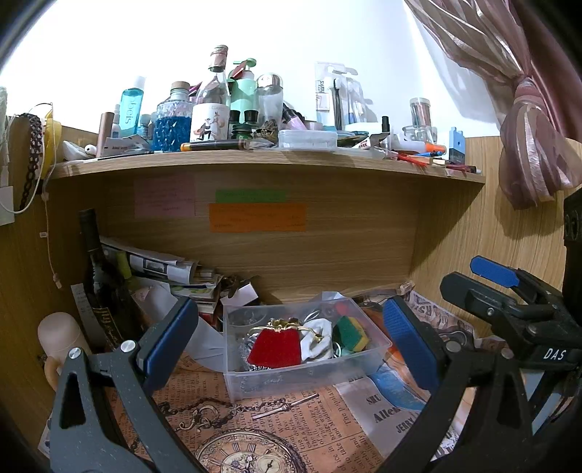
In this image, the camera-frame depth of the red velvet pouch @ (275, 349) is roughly 29.6 centimeters.
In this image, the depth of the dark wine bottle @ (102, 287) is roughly 21.6 centimeters.
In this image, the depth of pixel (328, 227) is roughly 49.8 centimeters.
